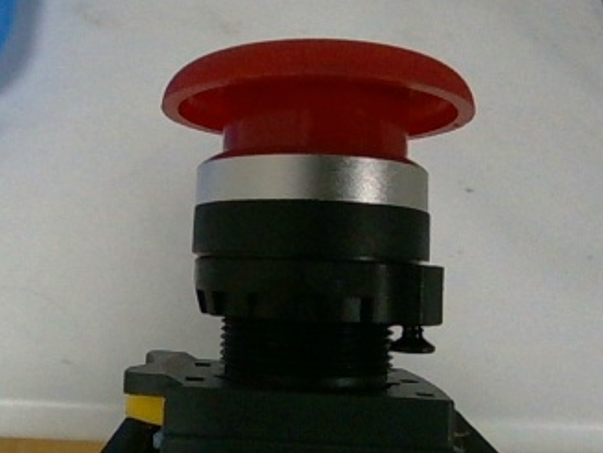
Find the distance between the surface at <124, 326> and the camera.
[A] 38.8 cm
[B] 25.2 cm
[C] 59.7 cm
B
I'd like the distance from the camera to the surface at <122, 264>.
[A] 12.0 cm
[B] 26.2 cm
B
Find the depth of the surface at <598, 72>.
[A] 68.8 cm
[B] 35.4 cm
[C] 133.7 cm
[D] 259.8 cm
B
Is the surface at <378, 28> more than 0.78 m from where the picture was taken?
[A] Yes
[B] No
B
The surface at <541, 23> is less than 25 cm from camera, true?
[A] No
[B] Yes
A
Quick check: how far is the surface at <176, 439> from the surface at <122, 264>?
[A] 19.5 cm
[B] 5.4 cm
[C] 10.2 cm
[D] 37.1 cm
A
